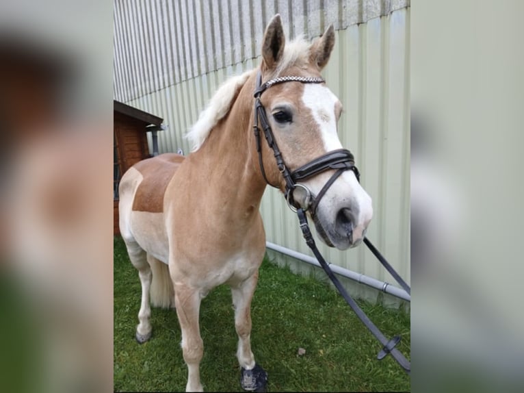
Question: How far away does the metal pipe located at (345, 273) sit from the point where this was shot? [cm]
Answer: 302.4 centimetres or so.

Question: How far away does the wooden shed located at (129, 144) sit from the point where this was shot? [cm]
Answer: 487.9 centimetres or so.

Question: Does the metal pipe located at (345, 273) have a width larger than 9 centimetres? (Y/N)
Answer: N

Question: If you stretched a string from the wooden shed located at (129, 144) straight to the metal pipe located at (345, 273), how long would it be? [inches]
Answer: Straight line: 134.3 inches.

